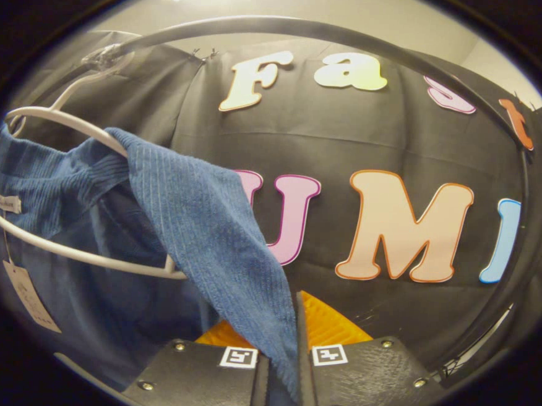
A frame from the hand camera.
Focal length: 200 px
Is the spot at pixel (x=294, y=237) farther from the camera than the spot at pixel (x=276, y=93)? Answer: no
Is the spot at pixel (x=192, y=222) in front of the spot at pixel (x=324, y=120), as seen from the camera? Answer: yes
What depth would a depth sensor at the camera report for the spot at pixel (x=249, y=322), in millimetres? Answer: 81 millimetres
